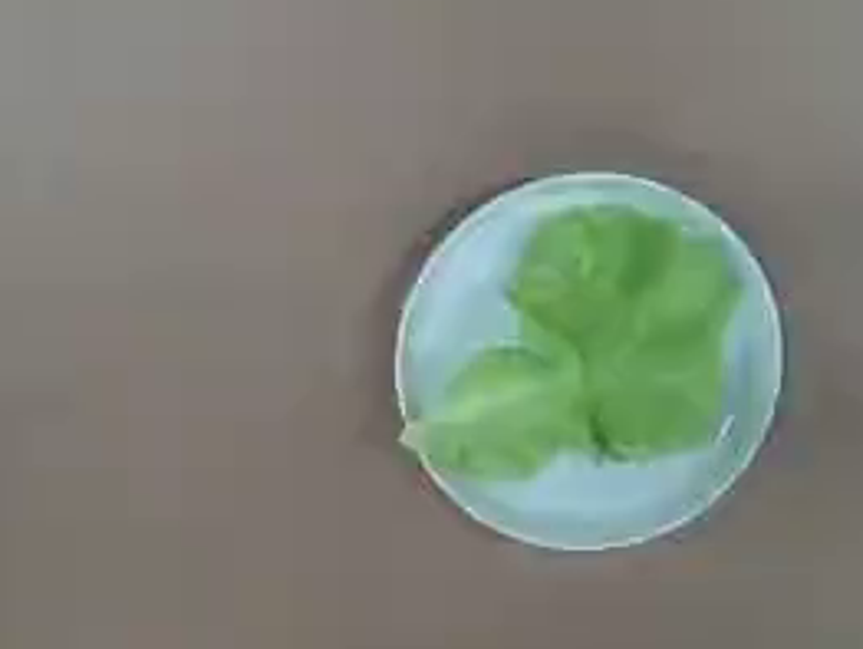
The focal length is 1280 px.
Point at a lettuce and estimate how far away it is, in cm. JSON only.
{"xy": [620, 301], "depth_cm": 61.9}
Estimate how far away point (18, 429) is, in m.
0.645
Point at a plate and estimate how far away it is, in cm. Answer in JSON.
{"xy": [584, 505], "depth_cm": 64.0}
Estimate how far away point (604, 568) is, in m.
0.654
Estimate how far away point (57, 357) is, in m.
0.638
